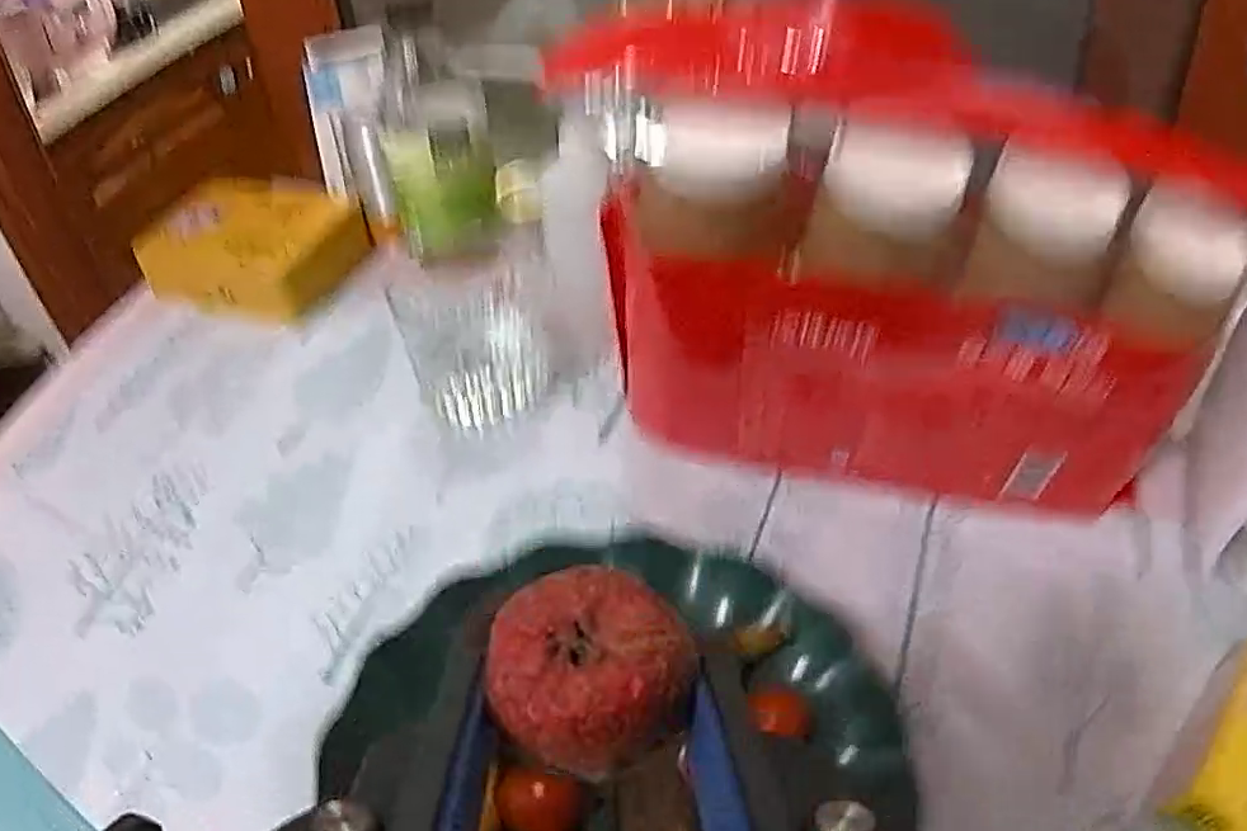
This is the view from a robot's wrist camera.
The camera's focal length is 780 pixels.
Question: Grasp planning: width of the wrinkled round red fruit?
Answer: approx. 0.030 metres

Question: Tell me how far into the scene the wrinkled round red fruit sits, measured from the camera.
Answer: approx. 0.104 metres

